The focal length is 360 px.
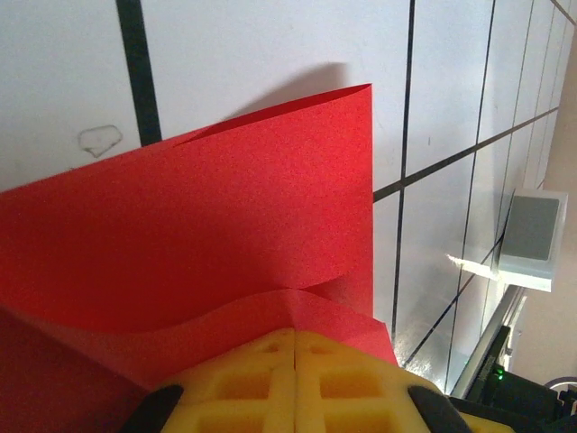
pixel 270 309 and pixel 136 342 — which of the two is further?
pixel 270 309

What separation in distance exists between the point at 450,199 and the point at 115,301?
17.4 centimetres

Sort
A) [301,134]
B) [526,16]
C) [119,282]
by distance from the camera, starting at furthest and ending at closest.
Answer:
[526,16], [301,134], [119,282]

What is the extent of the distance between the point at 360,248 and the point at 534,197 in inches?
11.57

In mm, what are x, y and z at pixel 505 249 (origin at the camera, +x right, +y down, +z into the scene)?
(199, 28, 323)

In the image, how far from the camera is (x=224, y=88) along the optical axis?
0.224 ft

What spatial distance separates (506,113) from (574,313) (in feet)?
1.742

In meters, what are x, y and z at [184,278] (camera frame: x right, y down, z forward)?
(-0.020, 0.012, 0.069)

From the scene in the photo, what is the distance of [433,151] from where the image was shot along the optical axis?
157 mm

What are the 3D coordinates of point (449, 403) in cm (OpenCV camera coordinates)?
(2.8, 3.2, 6.0)

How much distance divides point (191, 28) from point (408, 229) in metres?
0.120

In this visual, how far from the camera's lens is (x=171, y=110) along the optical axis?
61mm

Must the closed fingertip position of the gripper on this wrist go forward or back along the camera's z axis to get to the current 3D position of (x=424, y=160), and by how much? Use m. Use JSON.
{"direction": "forward", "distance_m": 0.057}

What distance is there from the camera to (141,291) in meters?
0.063

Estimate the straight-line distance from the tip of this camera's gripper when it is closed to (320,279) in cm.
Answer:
2.0

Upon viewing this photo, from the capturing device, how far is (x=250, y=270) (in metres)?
0.081

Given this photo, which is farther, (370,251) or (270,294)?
(370,251)

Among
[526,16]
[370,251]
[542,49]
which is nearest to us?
[370,251]

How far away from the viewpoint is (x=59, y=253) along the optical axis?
52mm

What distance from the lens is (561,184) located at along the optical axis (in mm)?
548

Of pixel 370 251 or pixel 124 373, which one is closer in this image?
pixel 124 373

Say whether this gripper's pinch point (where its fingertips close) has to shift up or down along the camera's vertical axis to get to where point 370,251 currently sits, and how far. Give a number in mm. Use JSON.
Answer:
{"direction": "up", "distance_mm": 23}

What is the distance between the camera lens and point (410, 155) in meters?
0.140

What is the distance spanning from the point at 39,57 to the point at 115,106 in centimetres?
1.1

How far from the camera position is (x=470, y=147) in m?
0.200

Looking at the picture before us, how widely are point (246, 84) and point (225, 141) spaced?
0.043ft

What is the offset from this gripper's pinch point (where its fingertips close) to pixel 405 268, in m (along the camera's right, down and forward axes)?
(0.051, -0.012, 0.064)
